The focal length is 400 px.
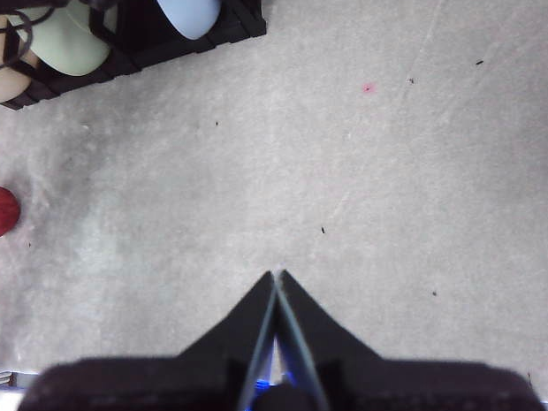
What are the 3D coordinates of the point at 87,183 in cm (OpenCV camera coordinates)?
(-22.5, -2.7, 48.4)

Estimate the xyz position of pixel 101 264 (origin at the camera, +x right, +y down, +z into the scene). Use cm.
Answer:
(-19.5, 6.7, 45.5)

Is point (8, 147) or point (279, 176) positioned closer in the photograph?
point (279, 176)

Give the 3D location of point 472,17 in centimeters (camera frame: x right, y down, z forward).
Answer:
(16.2, -15.4, 32.5)

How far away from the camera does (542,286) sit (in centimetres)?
27.7

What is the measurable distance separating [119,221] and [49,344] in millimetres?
168

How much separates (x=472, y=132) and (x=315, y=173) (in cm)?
13.2

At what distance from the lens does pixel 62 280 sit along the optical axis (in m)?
0.476

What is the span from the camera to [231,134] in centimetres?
40.9

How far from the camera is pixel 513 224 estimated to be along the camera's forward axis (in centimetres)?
29.0

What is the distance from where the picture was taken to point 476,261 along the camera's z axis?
297mm

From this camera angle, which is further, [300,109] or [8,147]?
[8,147]

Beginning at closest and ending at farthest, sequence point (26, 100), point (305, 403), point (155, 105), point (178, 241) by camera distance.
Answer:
point (305, 403) < point (178, 241) < point (155, 105) < point (26, 100)

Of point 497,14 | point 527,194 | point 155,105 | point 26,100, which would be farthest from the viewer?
point 26,100

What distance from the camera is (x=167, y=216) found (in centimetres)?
42.6

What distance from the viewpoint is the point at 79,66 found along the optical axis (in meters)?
0.415

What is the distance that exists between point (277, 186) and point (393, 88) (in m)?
0.134

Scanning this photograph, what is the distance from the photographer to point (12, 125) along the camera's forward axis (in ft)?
1.860

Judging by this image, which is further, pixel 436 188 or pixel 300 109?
pixel 300 109

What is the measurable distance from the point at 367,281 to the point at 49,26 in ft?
1.185

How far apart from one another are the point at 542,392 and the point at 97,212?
0.453 meters

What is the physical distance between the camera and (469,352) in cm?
28.9

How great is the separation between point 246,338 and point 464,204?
0.269 m
